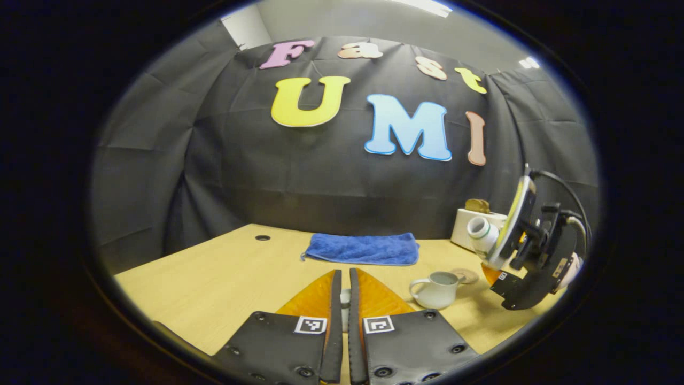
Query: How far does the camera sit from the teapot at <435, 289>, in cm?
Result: Approx. 23.0 centimetres.
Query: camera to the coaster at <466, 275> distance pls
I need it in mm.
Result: Approx. 352 millimetres.
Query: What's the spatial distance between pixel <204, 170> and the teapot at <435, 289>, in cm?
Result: Approx. 93.6 centimetres.
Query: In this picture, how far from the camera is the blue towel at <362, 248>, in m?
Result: Approx. 0.521 metres.
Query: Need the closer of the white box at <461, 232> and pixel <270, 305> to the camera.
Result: Pixel <270, 305>.
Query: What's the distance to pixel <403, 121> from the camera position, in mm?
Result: Approx. 680 millimetres.
